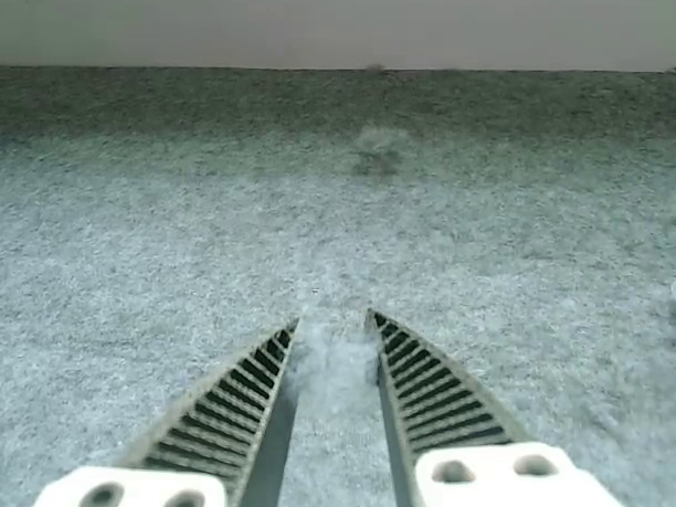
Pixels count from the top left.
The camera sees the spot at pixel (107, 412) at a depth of 21.7 centimeters.
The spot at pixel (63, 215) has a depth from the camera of 31.1 centimeters.
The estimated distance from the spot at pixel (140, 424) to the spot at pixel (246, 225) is 12.7 centimeters.
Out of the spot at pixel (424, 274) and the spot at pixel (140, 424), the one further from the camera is the spot at pixel (424, 274).
